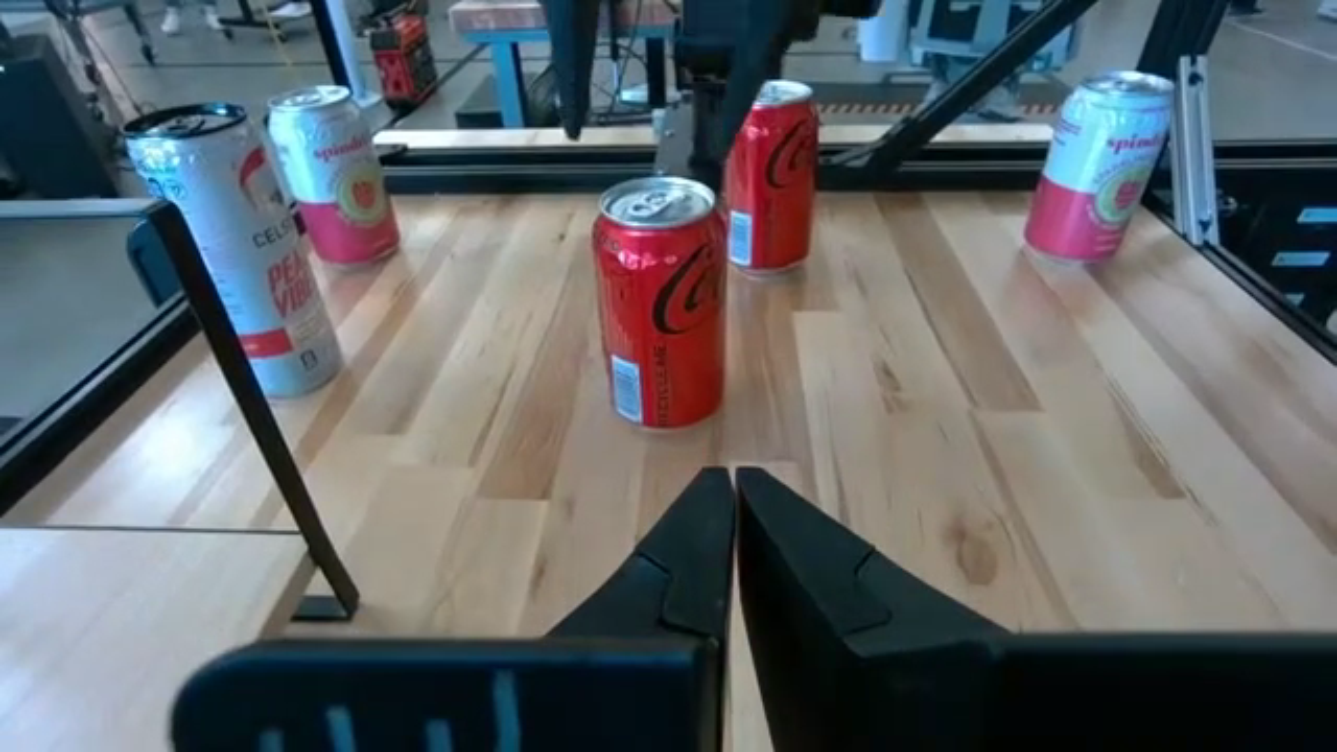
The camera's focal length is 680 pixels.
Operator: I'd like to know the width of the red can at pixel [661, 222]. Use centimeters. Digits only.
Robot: 6.0
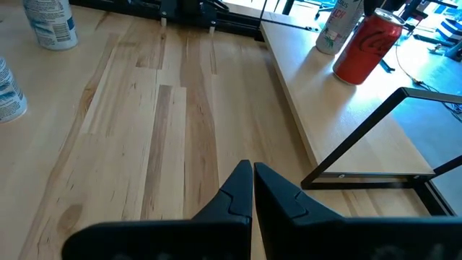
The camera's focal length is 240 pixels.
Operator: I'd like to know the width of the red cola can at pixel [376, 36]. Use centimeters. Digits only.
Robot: 6.3
